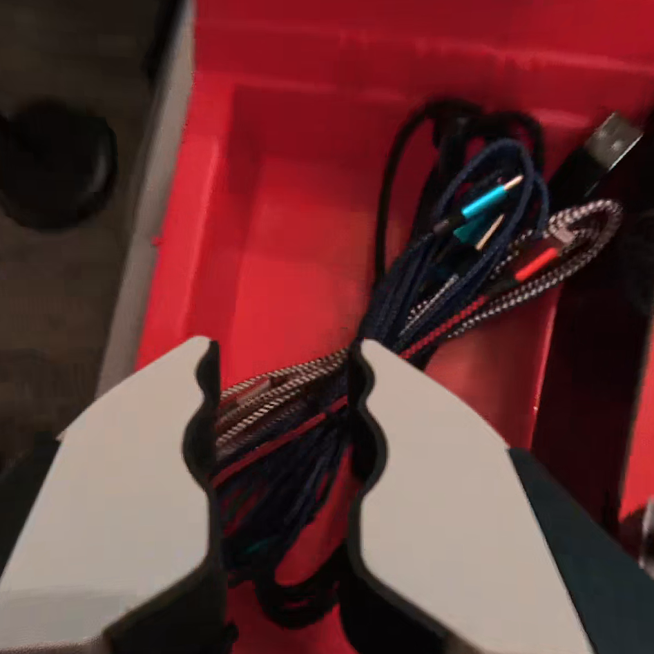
nearest to cam (the spot at pixel [3, 406]|the black flat divider near [614, 303]) ... the black flat divider near [614, 303]
more distant of the red plastic tray near [485, 38] / the spot at pixel [153, 35] ... the spot at pixel [153, 35]
the spot at pixel [92, 397] range from camera ... 96 cm
the spot at pixel [52, 362] depth value ... 97 cm
